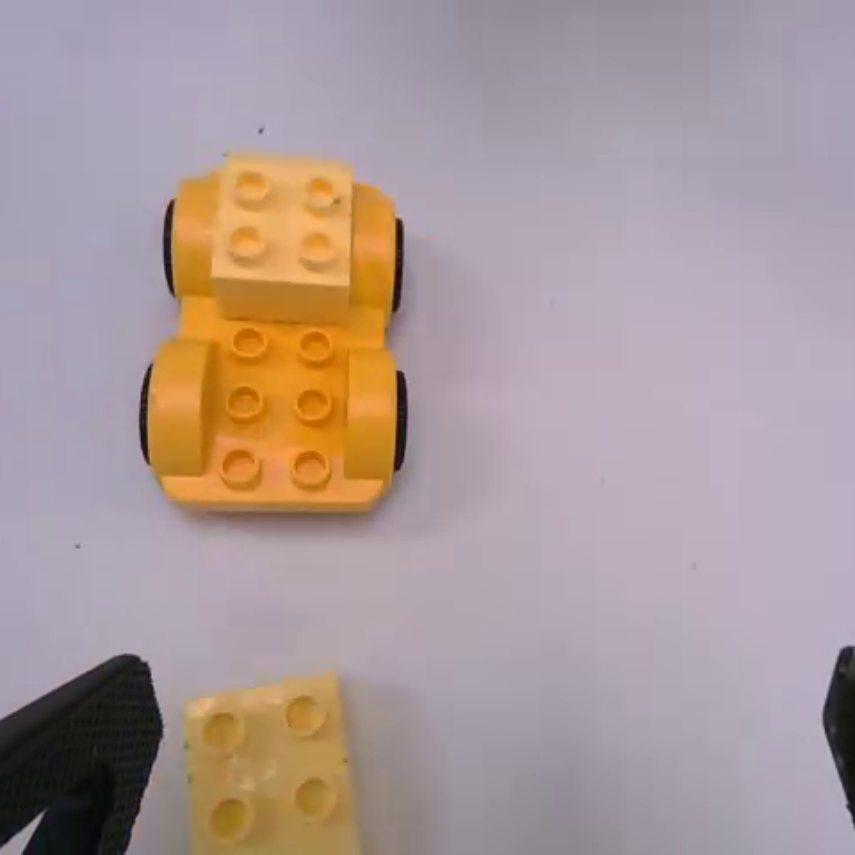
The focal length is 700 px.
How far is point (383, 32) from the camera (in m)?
0.249
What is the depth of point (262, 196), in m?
0.163
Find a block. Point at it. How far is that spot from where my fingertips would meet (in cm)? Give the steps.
Where the fingertips would meet: pixel (489, 692), depth ≈ 9.5 cm
Block: pixel (275, 766), depth ≈ 14.2 cm
Forward = object depth − fingertip depth = 14.2 − 9.5 = 4.7 cm
Right of the fingertips ≈ -4.4 cm
Down from the fingertips ≈ 3.3 cm
Distance = √(forward² + right² + down²) = √(4.7² + (-4.4)² + 3.3²) = 7.2 cm
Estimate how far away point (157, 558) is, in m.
0.171
